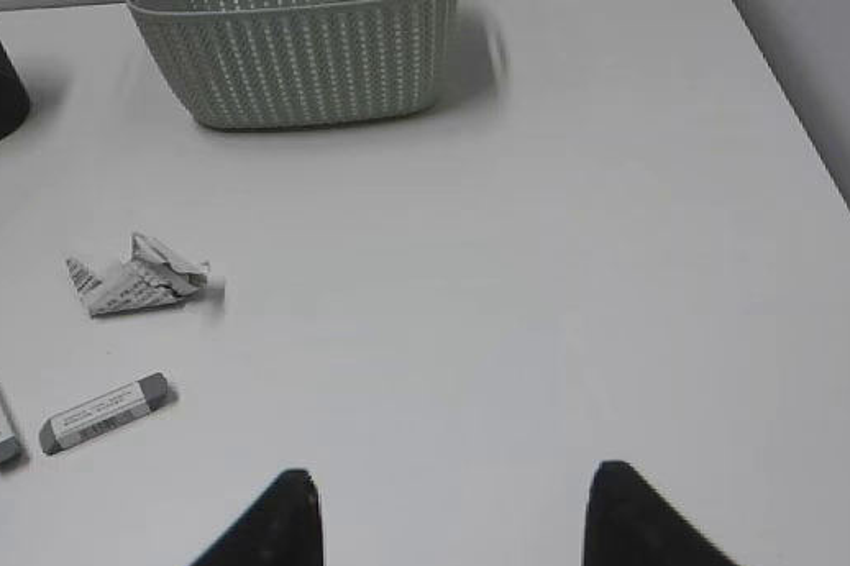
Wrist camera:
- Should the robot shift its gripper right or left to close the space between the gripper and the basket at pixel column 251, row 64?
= left
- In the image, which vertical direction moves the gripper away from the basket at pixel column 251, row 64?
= down
